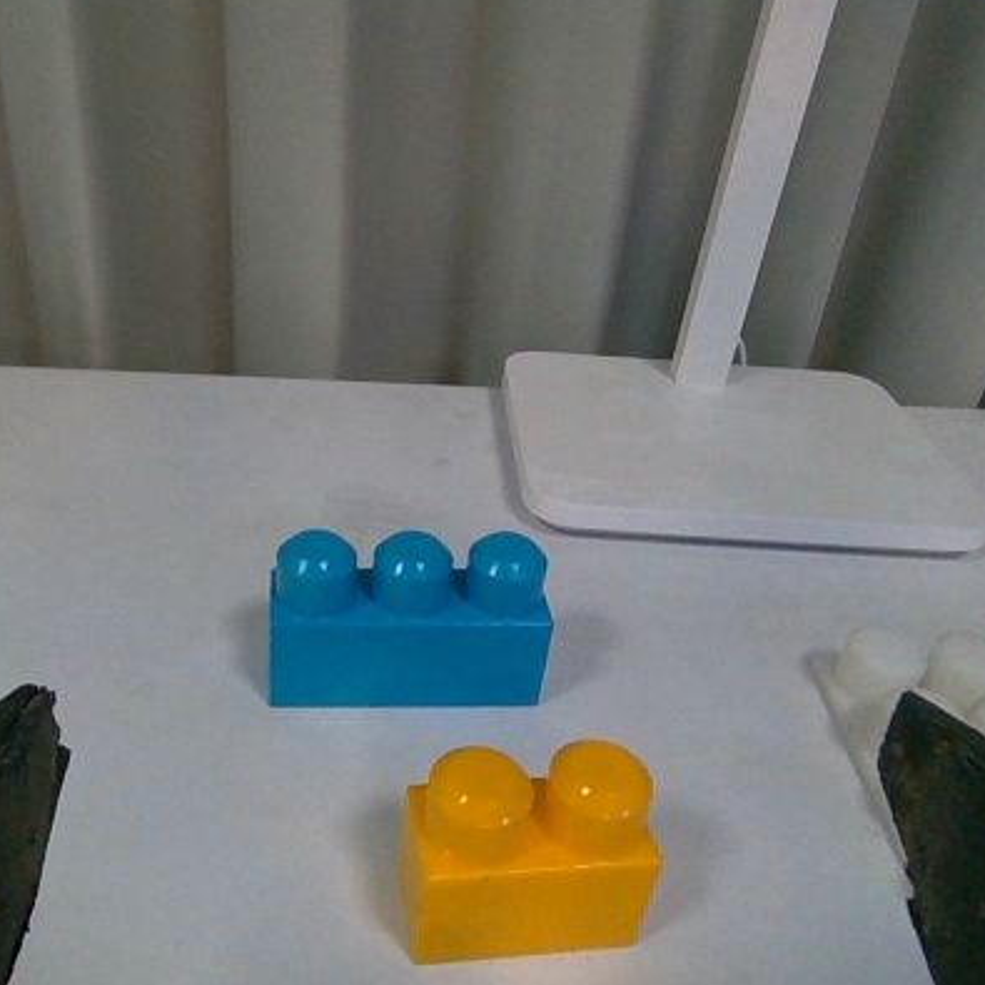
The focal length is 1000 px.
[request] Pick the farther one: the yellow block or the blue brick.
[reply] blue brick
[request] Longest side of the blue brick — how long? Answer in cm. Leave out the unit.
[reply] 9.5
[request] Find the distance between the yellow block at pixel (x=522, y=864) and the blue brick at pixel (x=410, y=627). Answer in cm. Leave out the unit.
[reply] 10.0
